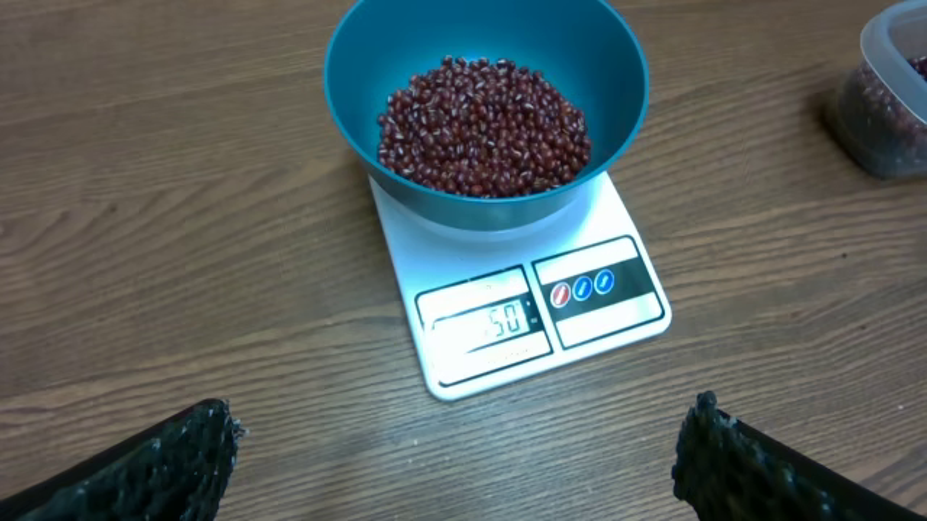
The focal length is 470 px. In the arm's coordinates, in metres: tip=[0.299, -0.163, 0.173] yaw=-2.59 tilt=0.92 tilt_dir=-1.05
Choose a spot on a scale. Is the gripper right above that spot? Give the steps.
Scale: pixel (581, 326)
Going straight down, the gripper lands at: (447, 469)
Gap right in the picture ≈ 0.075 m
Gap up in the picture ≈ 0.077 m
Picture right, in the arm's axes = (cos(yaw), sin(yaw)) = (cos(-2.59), sin(-2.59)) = (-0.852, -0.524)
Picture up, in the arm's axes = (-sin(yaw), cos(yaw)) = (0.524, -0.852)
Move = gap right × picture right + gap up × picture up = 0.075 × (-0.852, -0.524) + 0.077 × (0.524, -0.852) = (-0.024, -0.105) m
Target = tip + move = (0.299, -0.163) + (-0.024, -0.105) = (0.275, -0.268) m
Distance to move = √((-0.024)² + (-0.105)²) = 0.108 m
Lined up (within 0.02 m)? 0.108 ≥ 0.02, so no
